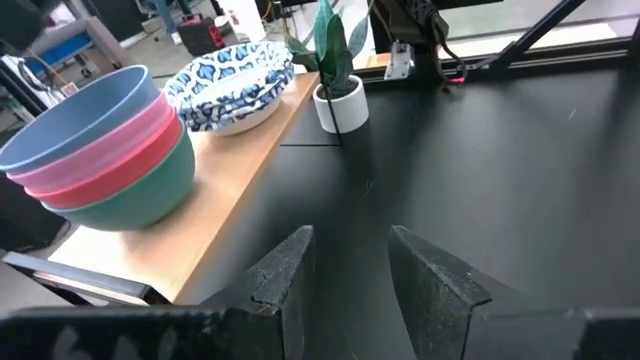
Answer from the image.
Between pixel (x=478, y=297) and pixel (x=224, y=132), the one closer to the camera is pixel (x=478, y=297).
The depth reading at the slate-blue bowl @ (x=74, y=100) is 13.7 in.
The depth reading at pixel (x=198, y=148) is 17.3 in.
